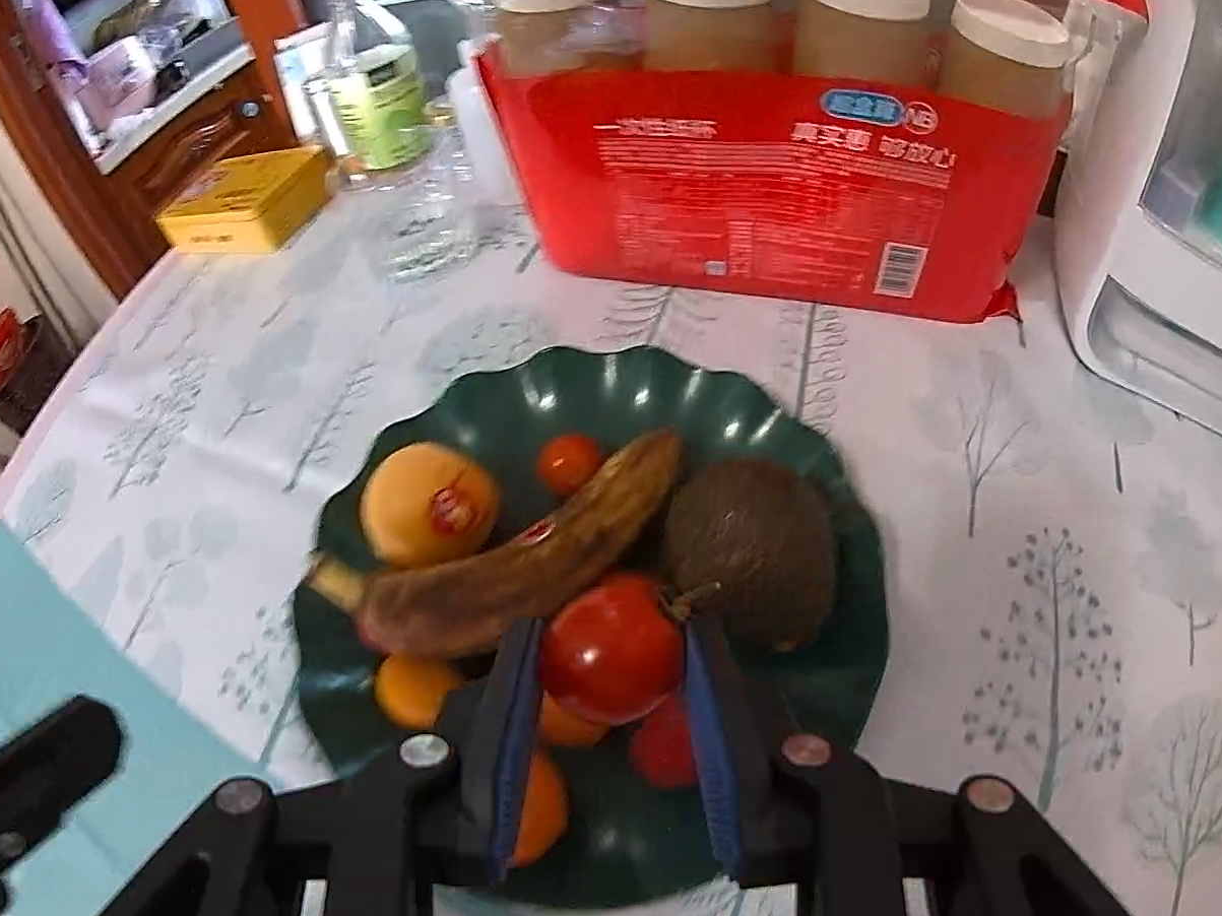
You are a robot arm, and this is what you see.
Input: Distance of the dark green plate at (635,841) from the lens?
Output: 18.8cm
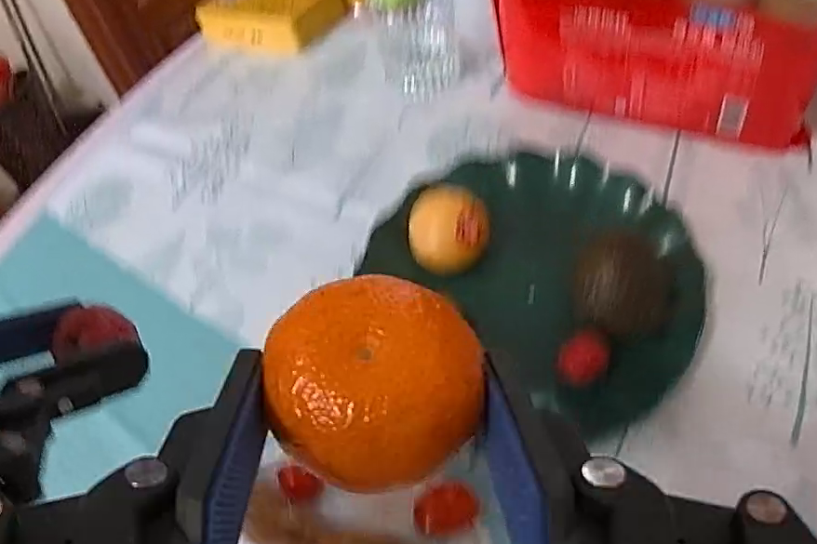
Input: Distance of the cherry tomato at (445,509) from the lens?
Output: 28.1cm
